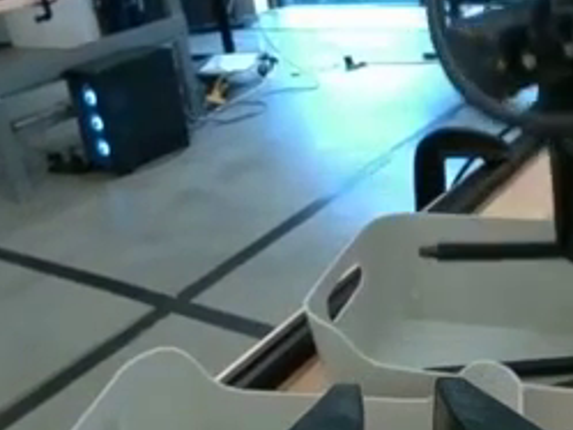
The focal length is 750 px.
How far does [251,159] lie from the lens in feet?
11.90

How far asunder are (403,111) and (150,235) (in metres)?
1.70

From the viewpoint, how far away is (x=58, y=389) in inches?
80.07

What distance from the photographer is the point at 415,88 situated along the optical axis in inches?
171.14

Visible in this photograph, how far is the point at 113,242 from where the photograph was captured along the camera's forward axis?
293.3 cm

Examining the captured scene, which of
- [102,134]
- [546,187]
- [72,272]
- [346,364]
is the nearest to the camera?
[346,364]

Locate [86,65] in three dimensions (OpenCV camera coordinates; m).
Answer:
(-0.924, -0.686, 3.585)

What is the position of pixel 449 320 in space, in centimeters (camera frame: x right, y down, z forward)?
(11.2, 7.3, 50.1)

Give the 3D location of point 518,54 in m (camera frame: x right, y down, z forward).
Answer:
(0.100, -0.069, 0.322)

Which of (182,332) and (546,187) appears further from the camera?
(182,332)

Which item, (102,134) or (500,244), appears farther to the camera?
(102,134)

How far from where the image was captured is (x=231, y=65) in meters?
4.95

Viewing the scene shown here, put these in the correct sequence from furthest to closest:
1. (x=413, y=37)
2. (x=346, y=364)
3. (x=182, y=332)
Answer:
(x=413, y=37)
(x=182, y=332)
(x=346, y=364)

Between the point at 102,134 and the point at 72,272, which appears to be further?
the point at 102,134

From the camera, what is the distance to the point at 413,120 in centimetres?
383.0

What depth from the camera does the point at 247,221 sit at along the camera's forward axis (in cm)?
293.1

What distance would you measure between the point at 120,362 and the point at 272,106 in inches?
99.09

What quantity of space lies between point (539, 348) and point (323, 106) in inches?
151.24

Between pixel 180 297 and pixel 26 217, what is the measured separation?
3.922 ft

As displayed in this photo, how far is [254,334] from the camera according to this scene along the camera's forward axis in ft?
7.09

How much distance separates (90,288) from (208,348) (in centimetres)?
64.5

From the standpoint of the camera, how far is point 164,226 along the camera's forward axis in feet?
9.89
